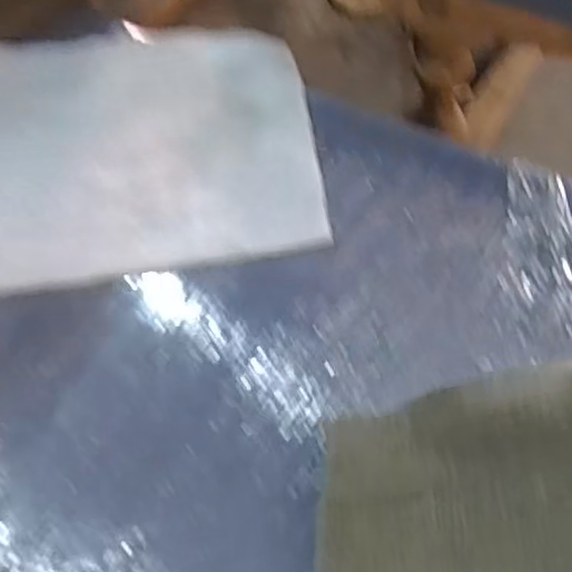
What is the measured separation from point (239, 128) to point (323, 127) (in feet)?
0.390

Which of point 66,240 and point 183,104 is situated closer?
point 66,240

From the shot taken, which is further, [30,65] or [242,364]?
[30,65]

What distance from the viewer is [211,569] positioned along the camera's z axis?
732 mm

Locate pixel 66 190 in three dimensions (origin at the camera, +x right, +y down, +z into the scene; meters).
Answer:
(-0.294, -0.131, 0.976)

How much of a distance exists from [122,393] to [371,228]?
363mm

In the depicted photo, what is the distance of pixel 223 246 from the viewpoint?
919mm

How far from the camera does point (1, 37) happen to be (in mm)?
1145

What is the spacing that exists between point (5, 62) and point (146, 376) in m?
0.602

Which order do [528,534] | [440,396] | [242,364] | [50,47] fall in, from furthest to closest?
[50,47] → [242,364] → [440,396] → [528,534]

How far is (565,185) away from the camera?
915 mm

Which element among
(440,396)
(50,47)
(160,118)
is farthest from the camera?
(50,47)

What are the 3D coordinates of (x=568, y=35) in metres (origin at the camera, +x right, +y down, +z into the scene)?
(0.424, -0.378, 1.016)

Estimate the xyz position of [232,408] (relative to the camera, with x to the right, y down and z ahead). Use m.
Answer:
(-0.058, 0.135, 0.803)

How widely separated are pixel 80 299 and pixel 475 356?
0.485 m

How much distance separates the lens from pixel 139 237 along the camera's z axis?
93.6cm

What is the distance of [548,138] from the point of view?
1.934 m

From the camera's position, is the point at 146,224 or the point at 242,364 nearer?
the point at 242,364

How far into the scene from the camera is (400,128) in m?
1.005

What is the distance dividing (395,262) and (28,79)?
0.645 metres

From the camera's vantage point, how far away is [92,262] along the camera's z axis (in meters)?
0.924

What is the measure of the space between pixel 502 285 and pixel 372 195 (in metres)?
0.209

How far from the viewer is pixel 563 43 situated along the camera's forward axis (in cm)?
102.8
